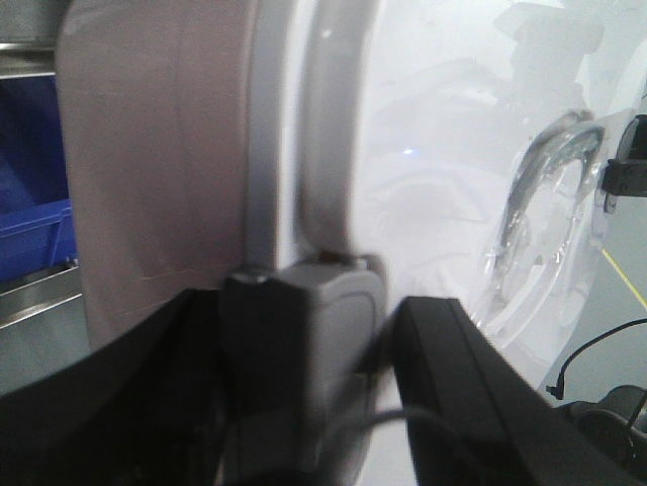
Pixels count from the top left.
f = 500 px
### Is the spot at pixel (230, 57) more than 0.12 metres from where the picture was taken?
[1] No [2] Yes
1

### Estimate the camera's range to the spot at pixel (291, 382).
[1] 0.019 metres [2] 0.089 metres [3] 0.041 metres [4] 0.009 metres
2

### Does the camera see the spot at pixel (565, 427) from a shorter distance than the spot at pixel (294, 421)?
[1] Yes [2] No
1

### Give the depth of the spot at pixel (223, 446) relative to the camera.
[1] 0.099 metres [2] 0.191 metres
1

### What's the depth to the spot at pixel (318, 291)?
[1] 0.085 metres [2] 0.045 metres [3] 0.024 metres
1

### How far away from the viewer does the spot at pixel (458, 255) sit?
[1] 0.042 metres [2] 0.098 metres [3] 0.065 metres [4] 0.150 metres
4

